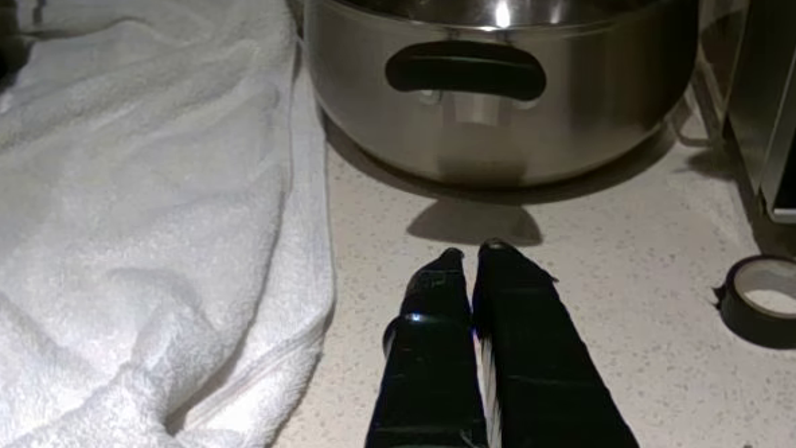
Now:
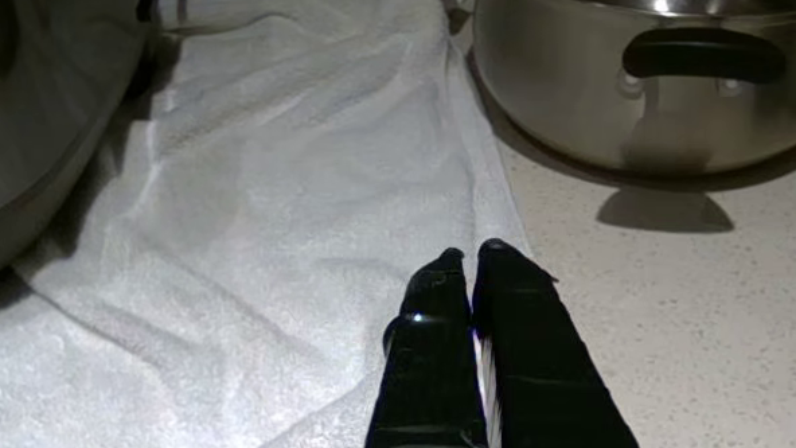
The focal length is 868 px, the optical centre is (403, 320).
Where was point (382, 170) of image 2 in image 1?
[200, 178]
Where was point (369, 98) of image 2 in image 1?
[206, 105]
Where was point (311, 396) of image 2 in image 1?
[63, 409]
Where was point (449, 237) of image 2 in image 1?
[251, 248]
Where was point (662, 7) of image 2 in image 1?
[501, 13]
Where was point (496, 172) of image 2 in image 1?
[317, 182]
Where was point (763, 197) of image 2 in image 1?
[579, 210]
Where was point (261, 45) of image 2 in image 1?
[112, 48]
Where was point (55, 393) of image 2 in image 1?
out of view
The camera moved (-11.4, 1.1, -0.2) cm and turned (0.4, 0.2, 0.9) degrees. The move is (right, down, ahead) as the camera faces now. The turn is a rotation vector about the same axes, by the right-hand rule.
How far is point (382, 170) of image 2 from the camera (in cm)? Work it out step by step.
Same point in image 1: (200, 178)
Lens distortion: small
Without the rotation = (200, 178) rotated by (-0.4, -0.2, -0.9) degrees = (195, 187)
Shift in x = 195 - 382 = -187 px
Pixels from centre = 195 - 403 = -208 px
Depth = (focal length * move right - pixels from centre * move ahead) / shift = (868 * (-11.4) - (-208) * (-0.2)) / (-187) = (-9895.2 - 41.6) / (-187) = -9936.8 / (-187) = 53.1 cm
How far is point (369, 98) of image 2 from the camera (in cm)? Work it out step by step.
Same point in image 1: (206, 105)
Lens distortion: small
Without the rotation = (206, 105) rotated by (-0.4, -0.2, -0.9) degrees = (200, 114)
Shift in x = 200 - 369 = -169 px
Pixels from centre = 200 - 403 = -203 px
Depth = (focal length * move right - pixels from centre * move ahead) / shift = (868 * (-11.4) - (-203) * (-0.2)) / (-169) = (-9895.2 - 40.6) / (-169) = -9935.8 / (-169) = 58.8 cm
